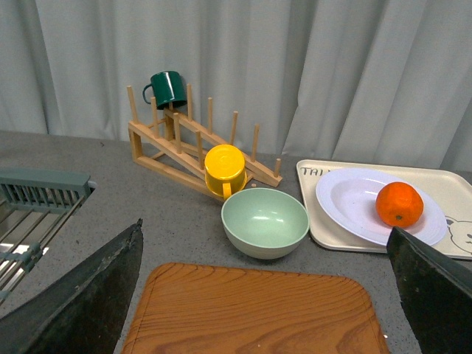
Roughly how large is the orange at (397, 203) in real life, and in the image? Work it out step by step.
Physical size ≈ 7.8 cm
Edge pixels: (382, 188), (415, 221)
Apparent size = √((415 − 382)² + (221 − 188)²) = 47 px
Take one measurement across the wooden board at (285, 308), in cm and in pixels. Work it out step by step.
Physical size ≈ 30.6 cm
Edge pixels: (137, 308), (372, 308)
Apparent size = 372 − 137 = 235 px
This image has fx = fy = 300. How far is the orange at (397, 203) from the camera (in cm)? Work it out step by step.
Depth = focal length × physical size / apparent size = 300 × 7.8 / 47 = 49.8 cm
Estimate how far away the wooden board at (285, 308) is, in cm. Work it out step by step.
Depth = focal length × physical size / apparent size = 300 × 30.6 / 235 = 39.1 cm
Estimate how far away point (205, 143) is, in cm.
70.7
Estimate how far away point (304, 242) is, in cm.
49.6
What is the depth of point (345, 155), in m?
0.728
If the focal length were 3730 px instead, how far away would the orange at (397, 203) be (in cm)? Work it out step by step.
Depth = focal length × physical size / apparent size = 3730 × 7.8 / 47 = 619.0 cm
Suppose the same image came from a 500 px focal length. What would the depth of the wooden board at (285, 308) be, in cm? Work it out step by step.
Depth = focal length × physical size / apparent size = 500 × 30.6 / 235 = 65.1 cm
